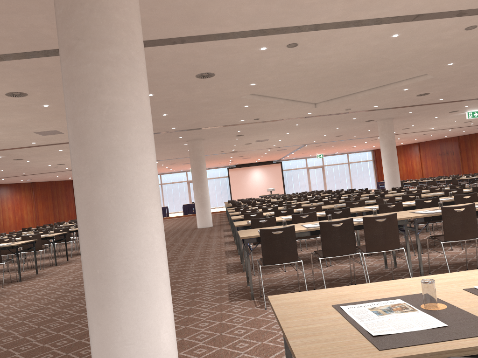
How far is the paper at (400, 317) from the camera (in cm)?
171.0
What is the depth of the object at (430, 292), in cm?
176.2
